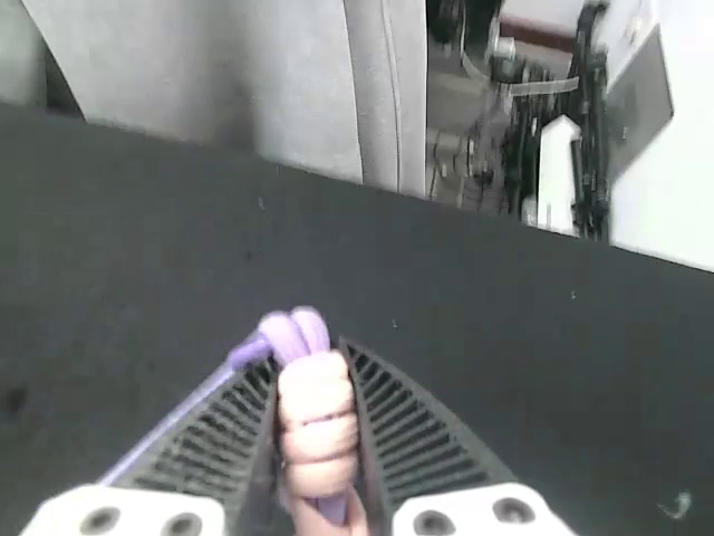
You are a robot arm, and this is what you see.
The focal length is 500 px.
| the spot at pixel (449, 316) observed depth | 0.354 m. |
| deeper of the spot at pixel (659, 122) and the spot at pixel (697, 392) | The spot at pixel (659, 122). |
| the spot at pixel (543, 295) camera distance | 0.369 m. |
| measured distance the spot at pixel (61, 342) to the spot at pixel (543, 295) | 0.327 m. |
